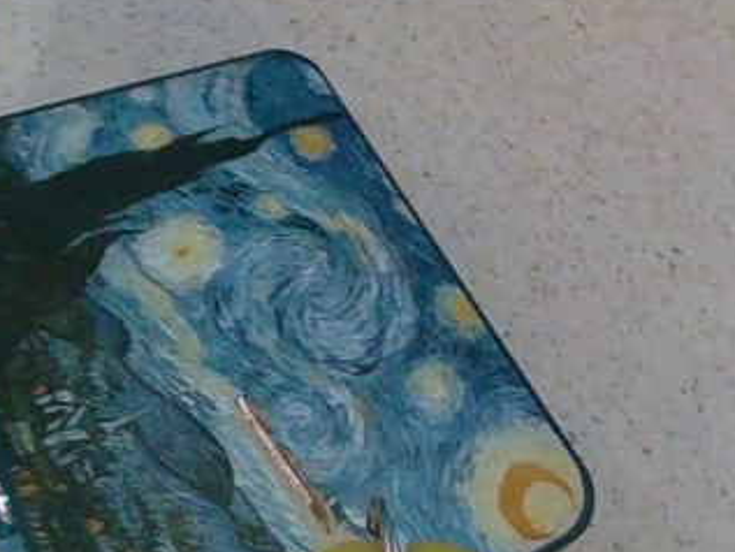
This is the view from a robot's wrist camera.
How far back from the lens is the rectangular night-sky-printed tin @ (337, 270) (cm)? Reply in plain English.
That's 25.1 cm.
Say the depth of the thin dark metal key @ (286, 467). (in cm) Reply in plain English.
The thin dark metal key @ (286, 467) sits about 21.9 cm away.
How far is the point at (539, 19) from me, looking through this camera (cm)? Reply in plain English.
Estimated at 44.3 cm.
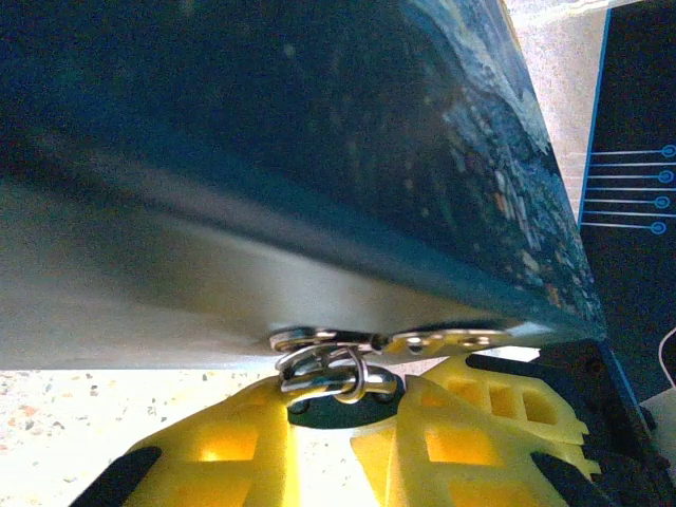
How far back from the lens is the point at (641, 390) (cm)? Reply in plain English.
That's 57.3 cm.
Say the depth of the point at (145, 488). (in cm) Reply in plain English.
The point at (145, 488) sits about 5.3 cm away.
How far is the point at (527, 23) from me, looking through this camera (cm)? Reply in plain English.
Estimated at 35.8 cm.
